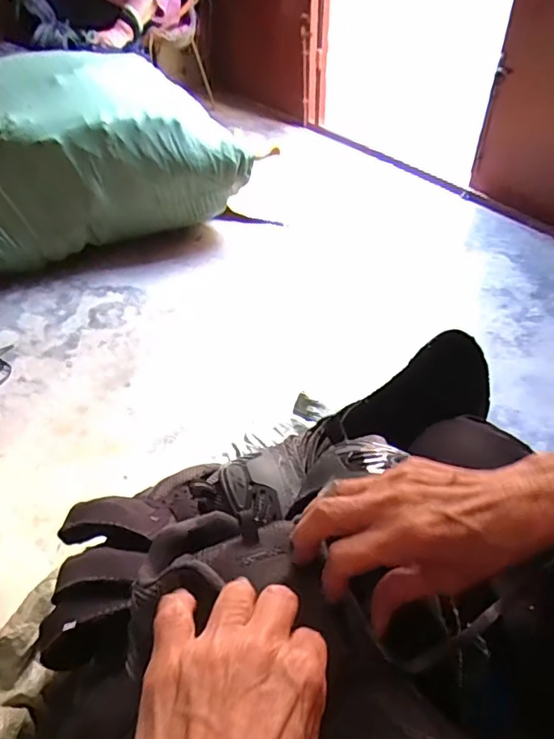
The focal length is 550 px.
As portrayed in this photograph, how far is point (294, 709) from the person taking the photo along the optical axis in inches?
7.67

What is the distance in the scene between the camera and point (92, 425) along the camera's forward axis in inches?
42.65

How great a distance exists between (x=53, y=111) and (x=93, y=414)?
0.752 meters

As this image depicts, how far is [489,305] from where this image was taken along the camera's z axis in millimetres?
1405

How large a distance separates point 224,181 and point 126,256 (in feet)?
1.103

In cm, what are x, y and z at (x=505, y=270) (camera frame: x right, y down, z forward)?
(62.3, -25.9, 154.0)

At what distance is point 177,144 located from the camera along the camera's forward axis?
1.423 metres

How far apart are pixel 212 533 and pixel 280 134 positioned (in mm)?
2023

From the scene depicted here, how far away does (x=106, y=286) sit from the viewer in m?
1.455

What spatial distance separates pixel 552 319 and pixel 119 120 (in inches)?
44.45

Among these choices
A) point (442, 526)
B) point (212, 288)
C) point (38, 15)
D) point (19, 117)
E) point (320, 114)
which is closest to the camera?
point (442, 526)

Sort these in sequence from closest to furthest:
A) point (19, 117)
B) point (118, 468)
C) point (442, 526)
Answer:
point (442, 526)
point (118, 468)
point (19, 117)

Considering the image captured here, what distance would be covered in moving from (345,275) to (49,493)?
1.083 m

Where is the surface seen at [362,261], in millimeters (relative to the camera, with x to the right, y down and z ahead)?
(254, -302, 1667)

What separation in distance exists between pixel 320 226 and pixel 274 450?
4.110ft

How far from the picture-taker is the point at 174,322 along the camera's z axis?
1411 millimetres

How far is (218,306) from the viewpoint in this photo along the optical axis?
1.528 m

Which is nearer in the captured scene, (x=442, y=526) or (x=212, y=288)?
(x=442, y=526)

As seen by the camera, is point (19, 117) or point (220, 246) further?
point (220, 246)

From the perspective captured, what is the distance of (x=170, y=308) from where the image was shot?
1421 millimetres

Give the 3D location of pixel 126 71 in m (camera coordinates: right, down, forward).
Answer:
(-0.386, -0.753, 1.545)

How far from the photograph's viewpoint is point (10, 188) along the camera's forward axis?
1.304m

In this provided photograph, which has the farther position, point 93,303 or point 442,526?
point 93,303
